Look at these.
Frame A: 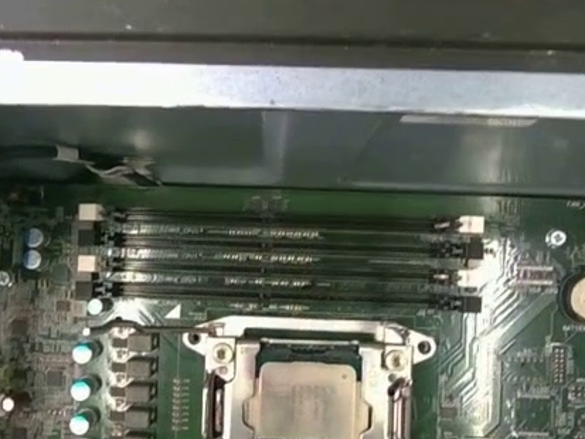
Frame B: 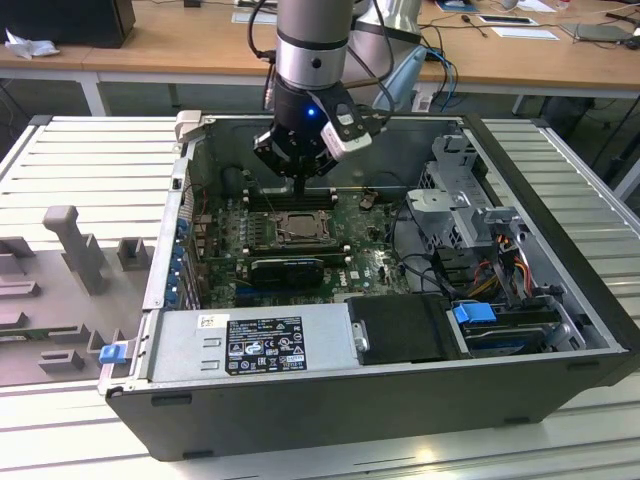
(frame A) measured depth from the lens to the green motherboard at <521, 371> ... 23.2 cm
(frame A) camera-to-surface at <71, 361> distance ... 22.6 cm
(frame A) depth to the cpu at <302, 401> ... 22.0 cm
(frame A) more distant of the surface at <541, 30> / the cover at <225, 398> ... The cover at <225, 398>
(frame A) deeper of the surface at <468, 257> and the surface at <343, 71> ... The surface at <468, 257>
